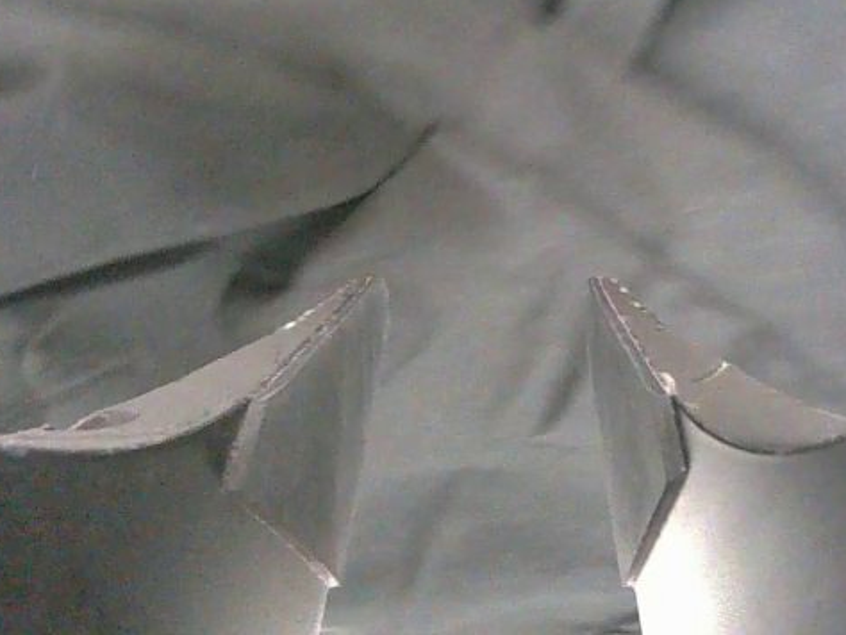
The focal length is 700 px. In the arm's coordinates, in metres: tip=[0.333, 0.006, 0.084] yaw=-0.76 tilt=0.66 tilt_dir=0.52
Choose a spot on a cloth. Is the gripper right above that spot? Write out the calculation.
Cloth: pixel (729, 47)
Spot straight below the gripper: (452, 208)
Offset right in the image ≈ 0.090 m
Offset up in the image ≈ 0.049 m
Image right, in the arm's axes = (cos(yaw), sin(yaw)) = (cos(-0.76), sin(-0.76)) = (0.725, -0.689)
Image up, in the arm's axes = (-sin(yaw), cos(yaw)) = (0.689, 0.725)
Move = offset right × image right + offset up × image up = 0.090 × (0.725, -0.689) + 0.049 × (0.689, 0.725) = (0.099, -0.026) m
Goal = tip + move = (0.333, 0.006) + (0.099, -0.026) = (0.432, -0.020) m
Distance to move = √(0.099² + (-0.026)²) = 0.102 m
Lined up (within 0.02 m)? 0.102 ≥ 0.02, so no
